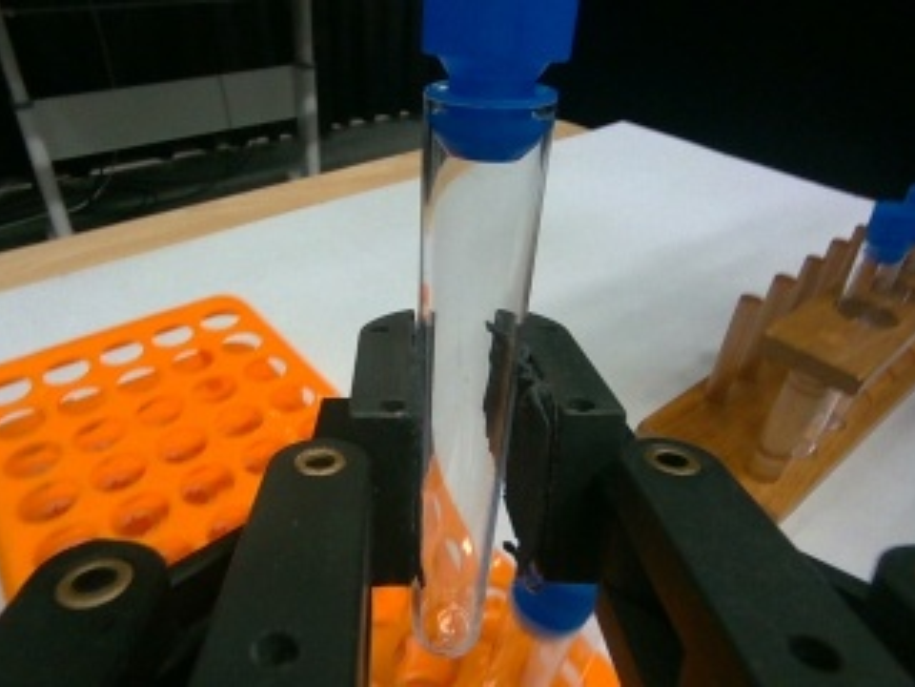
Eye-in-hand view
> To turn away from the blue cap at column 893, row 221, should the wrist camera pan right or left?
left
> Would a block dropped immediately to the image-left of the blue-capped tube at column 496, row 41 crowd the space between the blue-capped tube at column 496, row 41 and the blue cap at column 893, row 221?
no
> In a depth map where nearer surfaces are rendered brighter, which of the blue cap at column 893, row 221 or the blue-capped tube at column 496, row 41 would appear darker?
the blue cap
